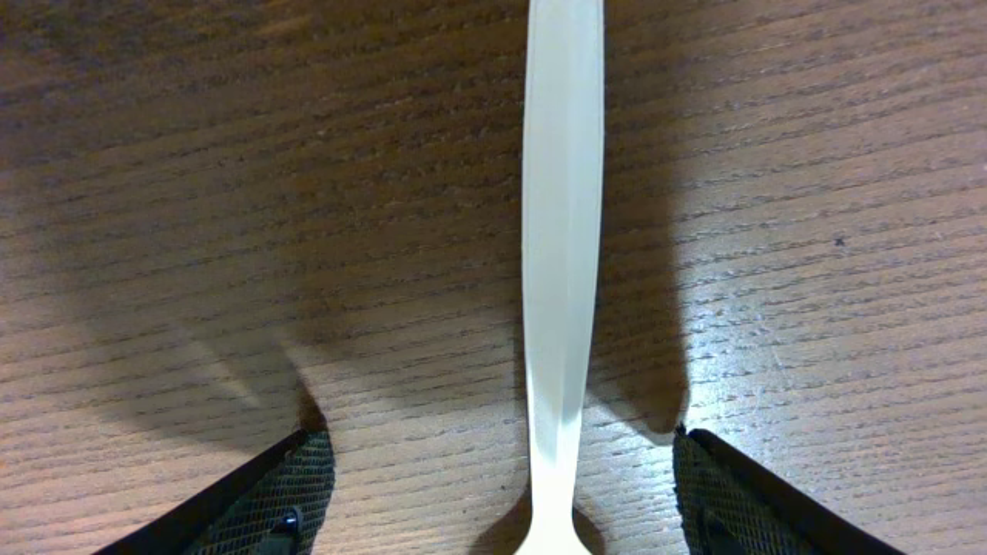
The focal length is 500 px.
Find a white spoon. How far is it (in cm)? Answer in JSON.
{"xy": [563, 94], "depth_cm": 6.7}
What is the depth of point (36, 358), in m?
0.084
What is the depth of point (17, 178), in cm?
7.0
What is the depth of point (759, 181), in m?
0.075
